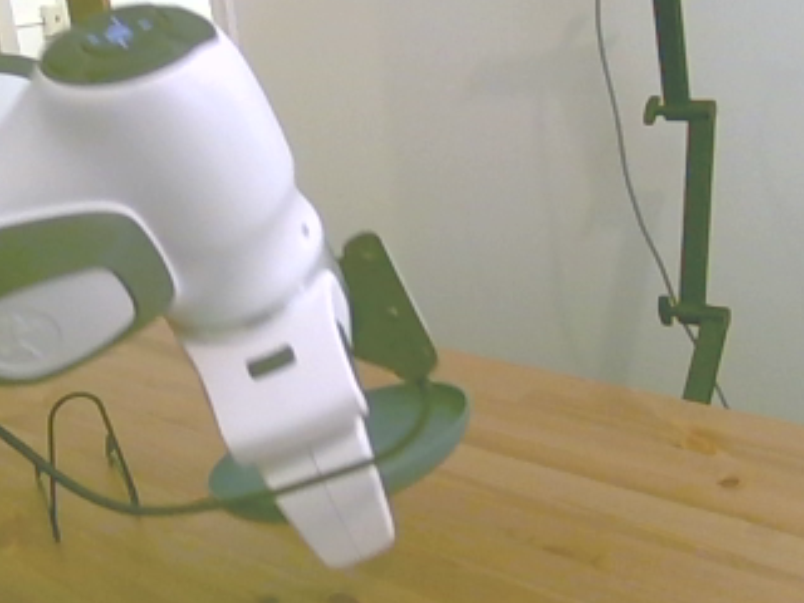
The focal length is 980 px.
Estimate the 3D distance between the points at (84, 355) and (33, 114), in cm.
10.1
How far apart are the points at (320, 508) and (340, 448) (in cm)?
3.0
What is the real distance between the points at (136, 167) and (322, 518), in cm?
18.1
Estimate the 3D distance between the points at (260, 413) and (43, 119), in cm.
15.4
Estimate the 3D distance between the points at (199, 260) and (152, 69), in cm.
8.9
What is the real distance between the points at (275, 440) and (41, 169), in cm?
15.1
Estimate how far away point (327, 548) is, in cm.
44.7
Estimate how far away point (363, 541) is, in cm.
44.9
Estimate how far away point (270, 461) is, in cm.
43.2
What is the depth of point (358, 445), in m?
0.43
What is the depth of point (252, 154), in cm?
40.3
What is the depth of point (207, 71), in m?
0.39
